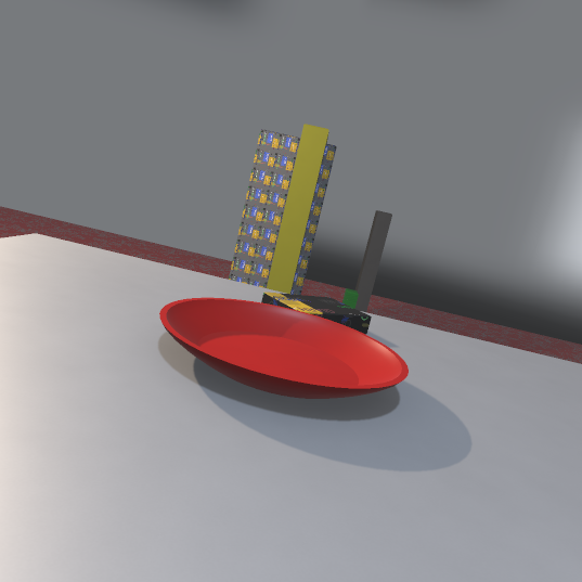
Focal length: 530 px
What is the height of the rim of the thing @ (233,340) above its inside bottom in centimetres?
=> 1.5
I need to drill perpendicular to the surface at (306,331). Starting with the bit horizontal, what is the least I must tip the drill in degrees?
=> 57
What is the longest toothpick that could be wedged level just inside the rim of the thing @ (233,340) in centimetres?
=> 13.7
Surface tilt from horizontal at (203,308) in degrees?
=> 40
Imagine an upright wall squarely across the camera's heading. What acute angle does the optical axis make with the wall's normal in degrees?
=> 11
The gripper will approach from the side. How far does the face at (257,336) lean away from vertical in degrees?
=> 88
